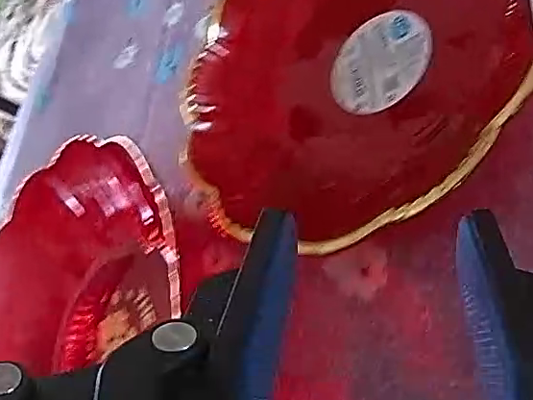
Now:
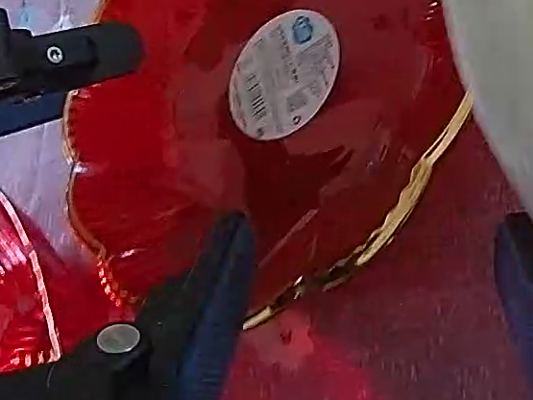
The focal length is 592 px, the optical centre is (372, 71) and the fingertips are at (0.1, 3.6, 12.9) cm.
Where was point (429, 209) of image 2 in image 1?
[490, 167]
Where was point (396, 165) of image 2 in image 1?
[467, 134]
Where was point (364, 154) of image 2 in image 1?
[442, 125]
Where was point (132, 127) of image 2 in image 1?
[246, 96]
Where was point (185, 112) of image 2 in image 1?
[294, 86]
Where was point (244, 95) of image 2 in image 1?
[347, 76]
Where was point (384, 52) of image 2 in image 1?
[466, 48]
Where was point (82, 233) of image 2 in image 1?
[196, 179]
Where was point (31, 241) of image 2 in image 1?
[151, 181]
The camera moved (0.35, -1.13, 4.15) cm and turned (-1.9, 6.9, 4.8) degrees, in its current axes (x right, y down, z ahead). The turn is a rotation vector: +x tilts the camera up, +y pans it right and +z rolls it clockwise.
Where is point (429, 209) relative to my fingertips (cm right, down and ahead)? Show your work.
In image 1: (490, 167)
Lens distortion: small
Corrected for the turn = (490, 167) rotated by (1.9, -6.9, -4.8) degrees = (424, 138)
Disparity in y = 138 - 209 = -71 px
Pixels from centre = 138 - 71 = 67 px
Depth = (focal length * move down - pixels from centre * move ahead) / disparity = (592 * (-1.13) - 67 * 4.15) / (-71) = (-668.96 - 278.05) / (-71) = -947.01 / (-71) = 13.3 cm
Right of the camera = (x - centre x) * depth / focal length = (429 - 372) * 13.3 / 592 = 1.3 cm
Down from the camera = (y - centre y) * depth / focal length = (209 - 71) * 13.3 / 592 = 3.1 cm
From the fingertips = (right, down, depth) - fingertips = (1.3, 3.1, 13.3) - (0.1, 3.6, 12.9) = (1.2, -0.5, 0.4) cm
Is that point where the fingertips would close? yes
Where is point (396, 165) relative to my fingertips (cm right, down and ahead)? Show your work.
In image 1: (467, 134)
Lens distortion: small
Corrected for the turn = (467, 134) rotated by (1.9, -6.9, -4.8) degrees = (399, 108)
Disparity in y = 108 - 165 = -57 px
Pixels from centre = 108 - 71 = 37 px
Depth = (focal length * move down - pixels from centre * move ahead) / disparity = (592 * (-1.13) - 37 * 4.15) / (-57) = (-668.96 - 153.55) / (-57) = -822.51 / (-57) = 14.4 cm
Right of the camera = (x - centre x) * depth / focal length = (396 - 372) * 14.4 / 592 = 0.6 cm
Down from the camera = (y - centre y) * depth / focal length = (165 - 71) * 14.4 / 592 = 2.3 cm
From the fingertips = (right, down, depth) - fingertips = (0.6, 2.3, 14.4) - (0.1, 3.6, 12.9) = (0.5, -1.3, 1.5) cm
Is that point where the fingertips would close? no
